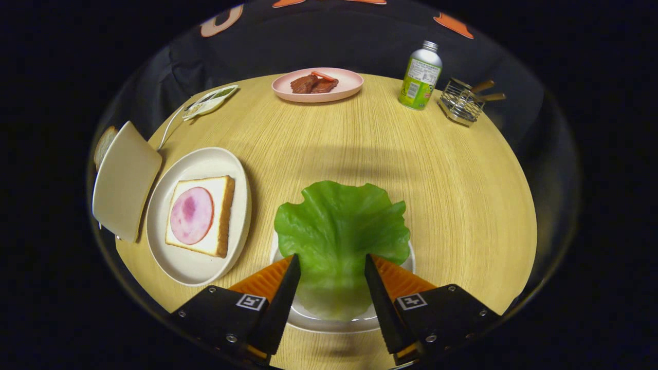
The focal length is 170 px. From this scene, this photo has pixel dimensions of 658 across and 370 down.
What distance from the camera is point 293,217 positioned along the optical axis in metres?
0.14

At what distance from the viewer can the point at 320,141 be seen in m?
0.24

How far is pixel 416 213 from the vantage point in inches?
7.25

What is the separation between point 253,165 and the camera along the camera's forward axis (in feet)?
0.73

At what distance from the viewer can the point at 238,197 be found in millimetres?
177

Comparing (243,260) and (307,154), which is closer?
(243,260)

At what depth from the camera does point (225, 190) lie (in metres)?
0.17

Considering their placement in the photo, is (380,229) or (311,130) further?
(311,130)

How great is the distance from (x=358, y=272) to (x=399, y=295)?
0.06m

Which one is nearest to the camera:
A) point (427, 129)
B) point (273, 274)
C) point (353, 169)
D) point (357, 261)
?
point (273, 274)

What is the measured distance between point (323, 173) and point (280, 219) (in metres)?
0.09

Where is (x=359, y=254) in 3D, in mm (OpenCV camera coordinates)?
(22, 62, 134)

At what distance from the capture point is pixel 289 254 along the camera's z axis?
138 mm

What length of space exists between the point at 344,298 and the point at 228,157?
0.727 ft

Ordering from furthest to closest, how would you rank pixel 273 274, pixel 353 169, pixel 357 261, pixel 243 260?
pixel 353 169
pixel 243 260
pixel 357 261
pixel 273 274

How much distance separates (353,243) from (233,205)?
145 mm

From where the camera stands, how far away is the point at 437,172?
0.21 metres

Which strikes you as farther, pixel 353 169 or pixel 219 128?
pixel 219 128

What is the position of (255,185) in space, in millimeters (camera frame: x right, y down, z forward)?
(-104, -10, 206)

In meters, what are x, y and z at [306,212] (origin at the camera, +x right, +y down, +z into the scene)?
(-0.024, 0.021, 0.148)

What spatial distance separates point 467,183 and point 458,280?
163 mm

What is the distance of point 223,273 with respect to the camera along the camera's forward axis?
0.12 m

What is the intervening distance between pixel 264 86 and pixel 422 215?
51.3cm
